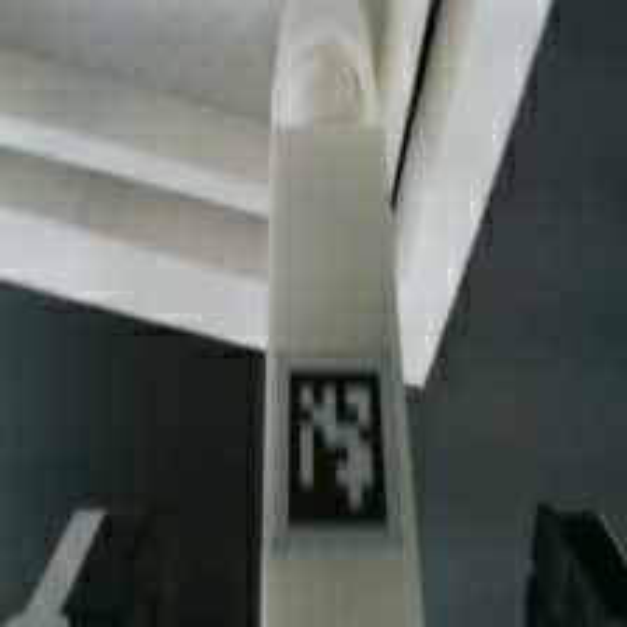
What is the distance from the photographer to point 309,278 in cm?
10.7

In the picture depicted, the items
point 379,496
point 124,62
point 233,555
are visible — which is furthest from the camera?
point 233,555

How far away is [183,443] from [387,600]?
0.184 metres

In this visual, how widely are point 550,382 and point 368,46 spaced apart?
0.488 feet

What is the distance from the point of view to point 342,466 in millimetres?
94

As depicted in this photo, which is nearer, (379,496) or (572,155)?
(379,496)

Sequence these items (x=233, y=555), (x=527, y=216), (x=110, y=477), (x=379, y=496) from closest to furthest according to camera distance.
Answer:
(x=379, y=496)
(x=527, y=216)
(x=110, y=477)
(x=233, y=555)

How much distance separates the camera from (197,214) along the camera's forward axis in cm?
16.7

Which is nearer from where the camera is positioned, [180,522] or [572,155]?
[572,155]

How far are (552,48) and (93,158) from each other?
16.3 centimetres

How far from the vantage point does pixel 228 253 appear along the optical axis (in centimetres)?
16.6

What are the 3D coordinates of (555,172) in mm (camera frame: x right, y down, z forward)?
(97, -31, 182)

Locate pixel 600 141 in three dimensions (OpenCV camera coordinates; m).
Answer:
(0.112, -0.037, 0.176)

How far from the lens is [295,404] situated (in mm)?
98

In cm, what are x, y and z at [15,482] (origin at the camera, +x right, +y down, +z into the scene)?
(-17.9, 5.8, 26.2)

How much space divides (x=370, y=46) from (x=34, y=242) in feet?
0.413

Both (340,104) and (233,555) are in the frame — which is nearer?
(340,104)

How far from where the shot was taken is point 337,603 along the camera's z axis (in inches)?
3.43

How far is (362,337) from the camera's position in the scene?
0.338 feet

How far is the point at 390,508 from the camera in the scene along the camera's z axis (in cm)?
9.2

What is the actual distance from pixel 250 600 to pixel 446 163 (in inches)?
9.31

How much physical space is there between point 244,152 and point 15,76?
0.084 m

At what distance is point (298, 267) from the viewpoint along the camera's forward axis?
0.108 m
